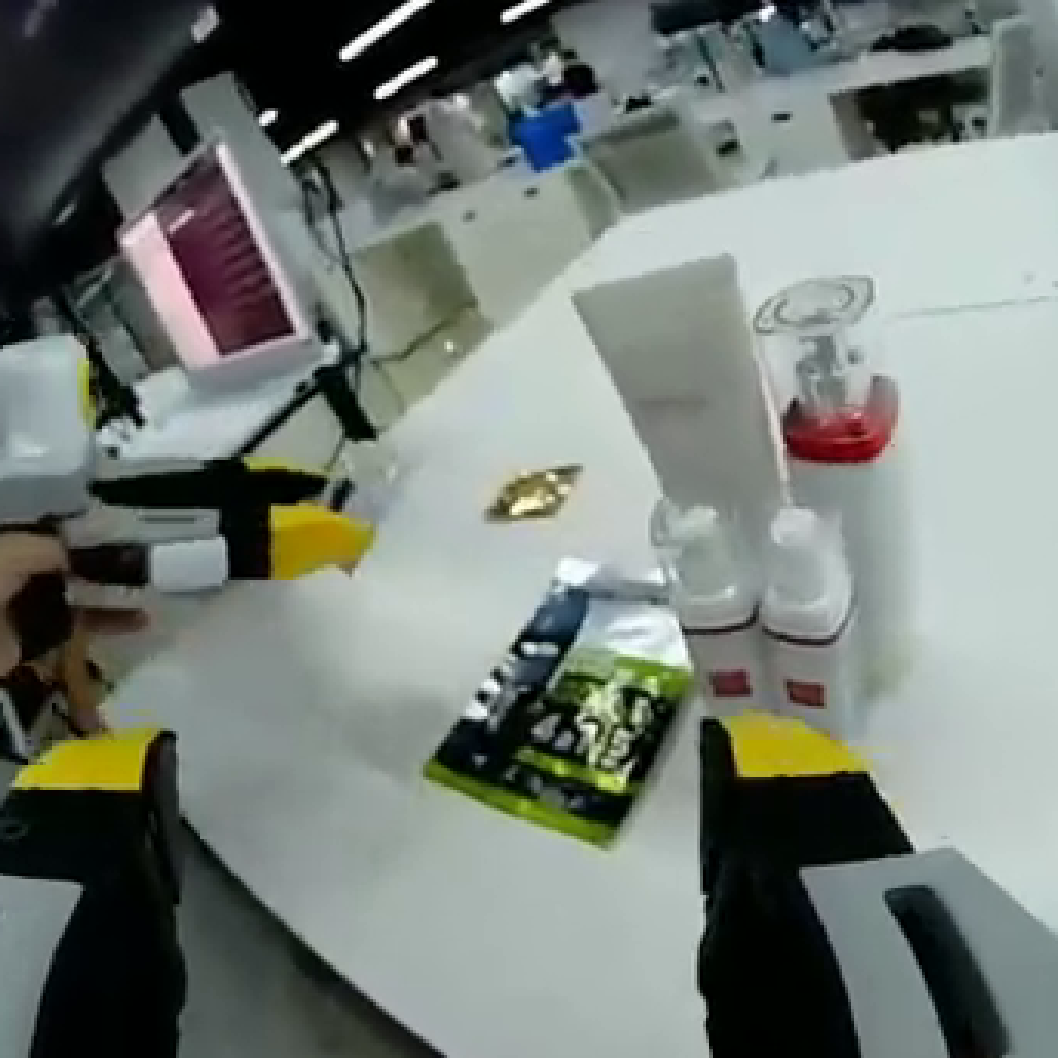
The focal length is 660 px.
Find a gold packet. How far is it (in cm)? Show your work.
Position in the image: (535, 495)
Opposite edges: (491, 505), (576, 486)
Span in pixels = sqrt((576 - 491)^2 + (505 - 486)^2) = 87 px
Real span: about 7.0 cm
Depth = focal length * real span / span in pixels = 660 * 7.0 / 87 = 53.1 cm
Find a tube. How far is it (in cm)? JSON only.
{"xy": [680, 399], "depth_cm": 21.5}
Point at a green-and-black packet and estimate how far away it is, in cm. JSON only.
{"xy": [566, 707], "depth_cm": 30.2}
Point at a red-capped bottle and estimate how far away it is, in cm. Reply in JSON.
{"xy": [837, 445], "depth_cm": 17.8}
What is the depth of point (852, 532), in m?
0.19
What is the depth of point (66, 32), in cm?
48.3
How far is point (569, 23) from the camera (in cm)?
501.9
